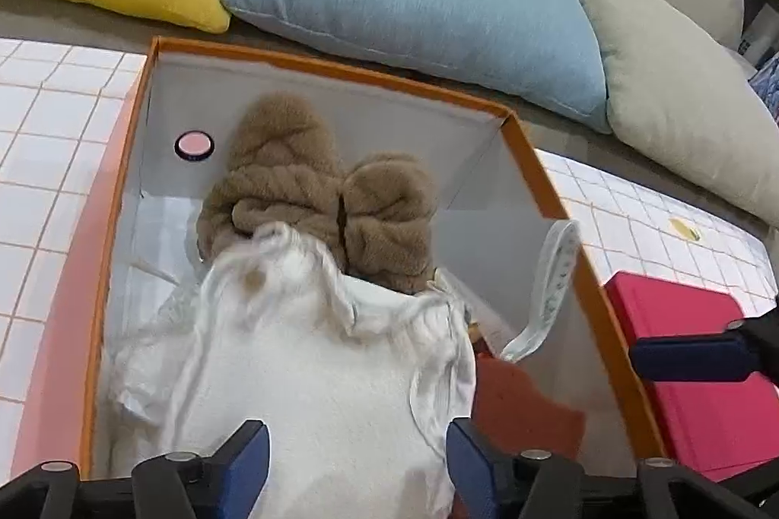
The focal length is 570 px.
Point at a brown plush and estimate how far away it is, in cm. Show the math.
Pixel: (388, 195)
Endpoints: (344, 223), (430, 223)
Apparent size = 430 - 344 = 86 px
Physical size ≈ 4.1 cm
Distance from the camera = focal length × physical size / apparent size = 570 × 4.1 / 86 = 27.2 cm
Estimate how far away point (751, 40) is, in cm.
114.3
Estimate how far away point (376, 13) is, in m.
0.460
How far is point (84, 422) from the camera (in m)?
0.138
